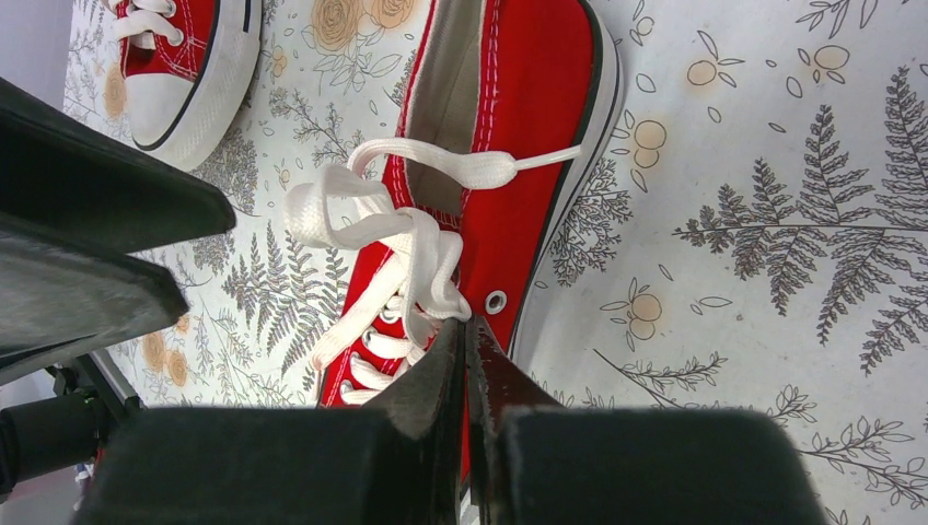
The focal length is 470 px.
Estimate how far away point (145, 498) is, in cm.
3.0
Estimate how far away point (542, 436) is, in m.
0.033
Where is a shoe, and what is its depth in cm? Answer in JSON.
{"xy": [513, 95], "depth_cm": 13.0}
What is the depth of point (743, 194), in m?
0.148
